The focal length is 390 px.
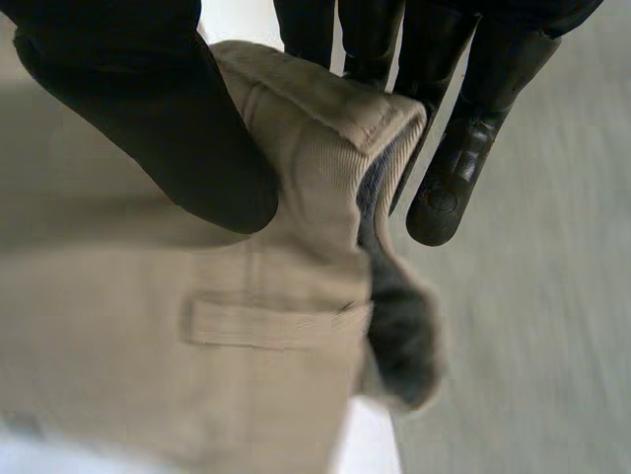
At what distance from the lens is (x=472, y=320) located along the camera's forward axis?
0.610 meters

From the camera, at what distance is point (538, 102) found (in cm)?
54.8

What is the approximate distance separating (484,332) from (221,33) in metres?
0.586

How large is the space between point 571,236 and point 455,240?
15.5cm

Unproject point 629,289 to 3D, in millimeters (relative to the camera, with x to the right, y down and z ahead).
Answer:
(424, 75, 513)

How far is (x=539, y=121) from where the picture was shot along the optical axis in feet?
1.803

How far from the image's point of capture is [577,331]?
1.785 ft

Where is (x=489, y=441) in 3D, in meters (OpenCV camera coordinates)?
(0.282, 0.330, 0.611)

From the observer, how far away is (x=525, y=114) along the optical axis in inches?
21.96

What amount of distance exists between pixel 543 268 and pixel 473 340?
6.00 inches

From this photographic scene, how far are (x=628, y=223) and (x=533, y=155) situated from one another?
0.485 ft

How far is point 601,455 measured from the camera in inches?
21.27

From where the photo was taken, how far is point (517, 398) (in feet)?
1.925

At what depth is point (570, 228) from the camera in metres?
0.540
